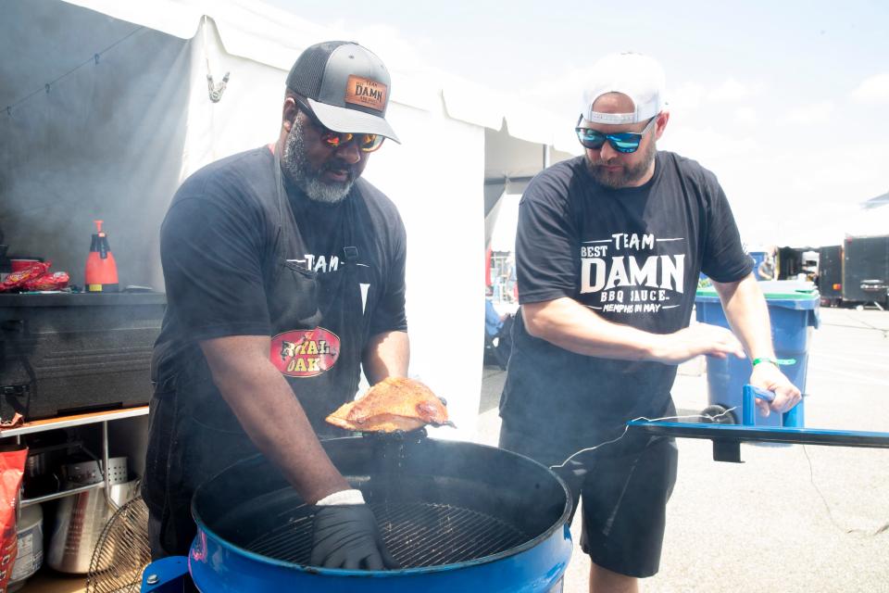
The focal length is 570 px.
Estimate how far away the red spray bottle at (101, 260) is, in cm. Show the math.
Endpoints: (101, 219), (101, 291)
Actual size ≈ 38.4 cm
Size in pixels = 291 − 219 = 72 px
Depth = focal length × actual size ÷ size in pixels = 570 × 38.4 ÷ 72 = 304.0 cm
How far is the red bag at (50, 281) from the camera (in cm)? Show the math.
Endpoints: (26, 283), (70, 280)
Actual size ≈ 22.2 cm
Size in pixels = √((70 − 26)² + (283 − 280)²) = 44 px
Depth = focal length × actual size ÷ size in pixels = 570 × 22.2 ÷ 44 = 287.6 cm
